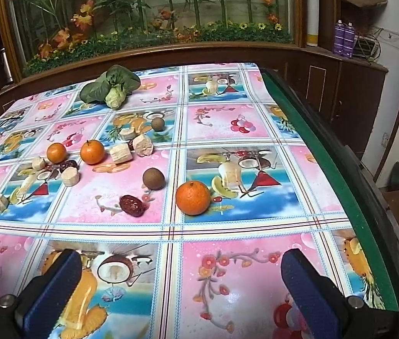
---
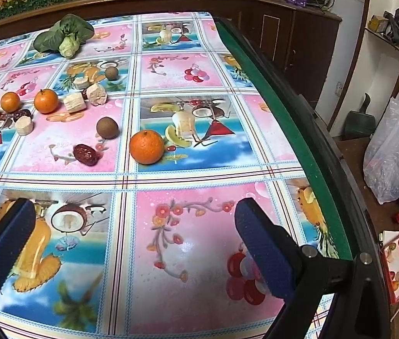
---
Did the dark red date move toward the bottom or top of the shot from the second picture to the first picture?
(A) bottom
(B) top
A
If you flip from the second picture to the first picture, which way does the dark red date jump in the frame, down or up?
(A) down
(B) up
A
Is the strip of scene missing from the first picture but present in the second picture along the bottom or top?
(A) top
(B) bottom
B
